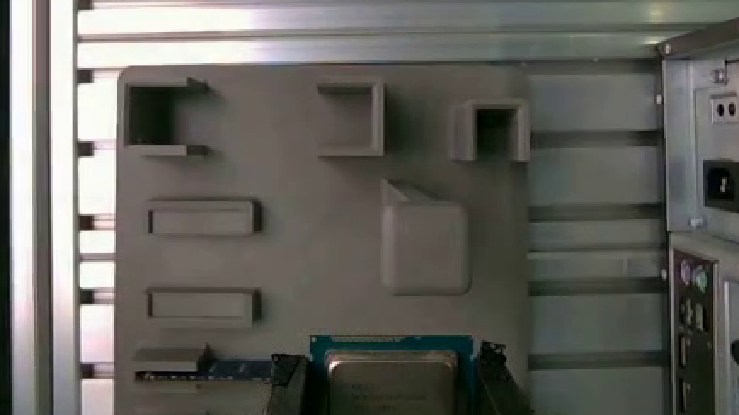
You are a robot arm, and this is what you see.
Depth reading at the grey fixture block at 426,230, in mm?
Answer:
219
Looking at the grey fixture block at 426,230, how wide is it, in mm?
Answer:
27
